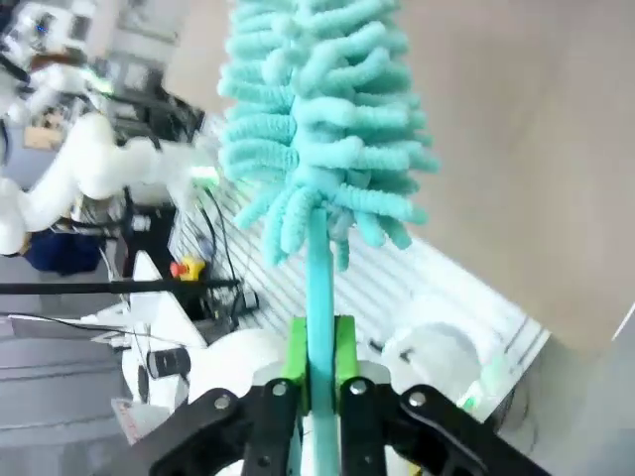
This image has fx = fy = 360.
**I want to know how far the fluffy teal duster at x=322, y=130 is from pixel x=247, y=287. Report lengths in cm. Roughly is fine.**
80cm

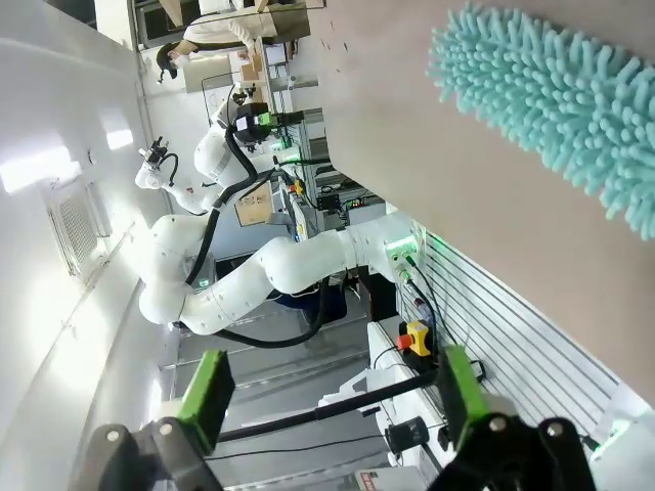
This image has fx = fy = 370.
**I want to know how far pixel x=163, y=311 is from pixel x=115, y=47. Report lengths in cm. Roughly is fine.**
524cm

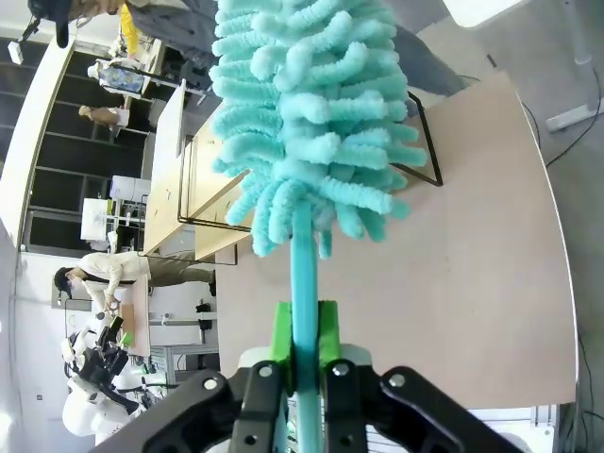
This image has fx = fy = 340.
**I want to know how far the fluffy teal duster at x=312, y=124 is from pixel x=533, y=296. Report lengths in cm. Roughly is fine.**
54cm

